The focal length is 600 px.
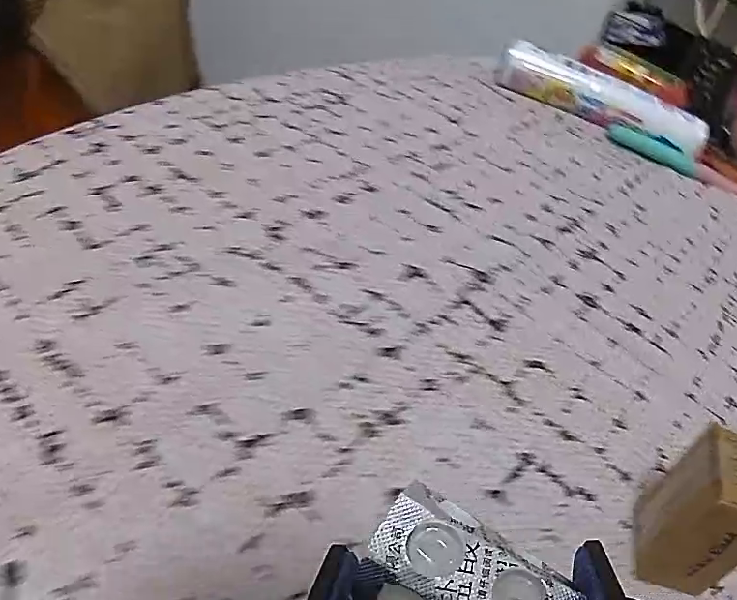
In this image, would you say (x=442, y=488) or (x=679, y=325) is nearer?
(x=442, y=488)

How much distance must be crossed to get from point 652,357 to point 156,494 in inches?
8.34

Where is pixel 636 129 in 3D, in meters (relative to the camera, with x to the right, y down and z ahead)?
(0.235, -0.165, 0.489)

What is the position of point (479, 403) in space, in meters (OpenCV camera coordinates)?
(0.038, 0.035, 0.200)

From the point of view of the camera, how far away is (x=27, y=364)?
173mm

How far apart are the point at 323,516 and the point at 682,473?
0.354 ft

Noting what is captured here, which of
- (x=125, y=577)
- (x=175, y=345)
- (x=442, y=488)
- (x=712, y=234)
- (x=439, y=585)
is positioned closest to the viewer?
(x=439, y=585)

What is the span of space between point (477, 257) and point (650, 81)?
384mm

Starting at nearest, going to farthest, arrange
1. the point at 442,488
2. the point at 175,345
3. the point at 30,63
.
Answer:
the point at 442,488
the point at 175,345
the point at 30,63

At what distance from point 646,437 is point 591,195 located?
0.208m

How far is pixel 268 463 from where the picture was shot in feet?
0.537

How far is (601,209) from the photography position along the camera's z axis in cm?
35.4

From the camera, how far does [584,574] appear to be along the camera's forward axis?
10.2 cm

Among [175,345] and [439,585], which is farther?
[175,345]

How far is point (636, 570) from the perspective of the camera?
0.155 metres

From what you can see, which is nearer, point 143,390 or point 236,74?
point 143,390

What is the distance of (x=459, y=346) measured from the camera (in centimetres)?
22.1

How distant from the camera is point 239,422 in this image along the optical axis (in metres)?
0.173

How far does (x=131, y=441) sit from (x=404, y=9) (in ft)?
3.947

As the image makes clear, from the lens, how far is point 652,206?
0.388 meters

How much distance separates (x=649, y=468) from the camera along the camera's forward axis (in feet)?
0.625

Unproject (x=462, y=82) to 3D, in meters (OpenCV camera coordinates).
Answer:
(0.077, -0.197, 0.504)

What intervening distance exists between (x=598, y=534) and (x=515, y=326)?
9.7 centimetres
